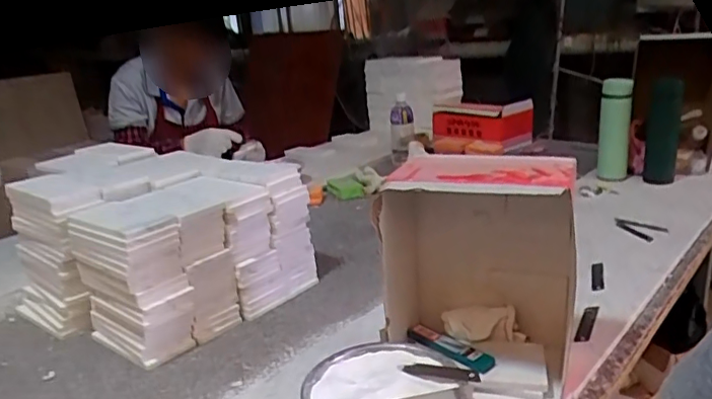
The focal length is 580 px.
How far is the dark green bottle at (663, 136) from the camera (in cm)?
133.6
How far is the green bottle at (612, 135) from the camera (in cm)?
140.1
